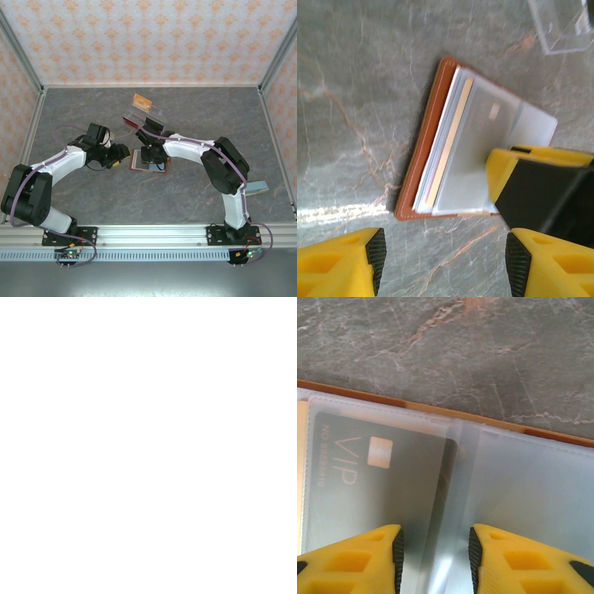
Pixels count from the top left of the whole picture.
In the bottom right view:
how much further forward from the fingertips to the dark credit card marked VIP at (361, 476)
Close to 13 millimetres.

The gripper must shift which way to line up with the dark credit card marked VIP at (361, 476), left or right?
The answer is left.

